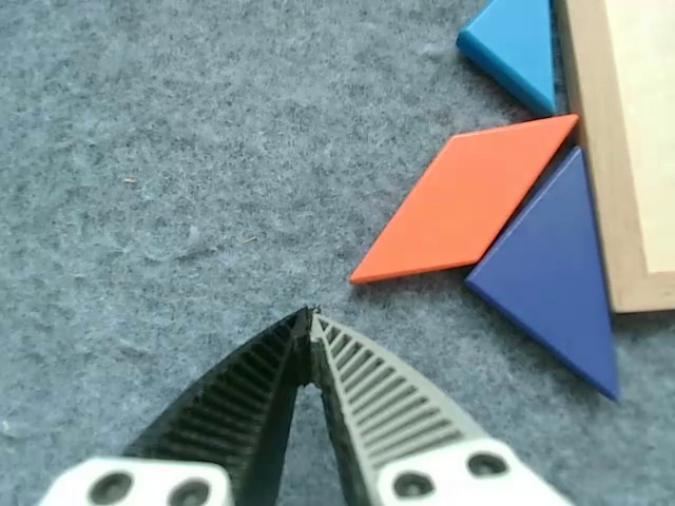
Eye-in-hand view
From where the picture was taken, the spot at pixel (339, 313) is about 14 cm away.
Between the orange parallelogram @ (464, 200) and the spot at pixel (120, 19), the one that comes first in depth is the orange parallelogram @ (464, 200).
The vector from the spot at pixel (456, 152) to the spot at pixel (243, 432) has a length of 9 cm.
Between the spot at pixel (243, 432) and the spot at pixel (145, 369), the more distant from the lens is the spot at pixel (145, 369).
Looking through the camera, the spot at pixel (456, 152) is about 13 cm away.
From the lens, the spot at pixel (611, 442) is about 12 cm away.
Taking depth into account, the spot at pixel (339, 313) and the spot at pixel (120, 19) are 12 cm apart.
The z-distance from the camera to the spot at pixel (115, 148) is 15 cm.
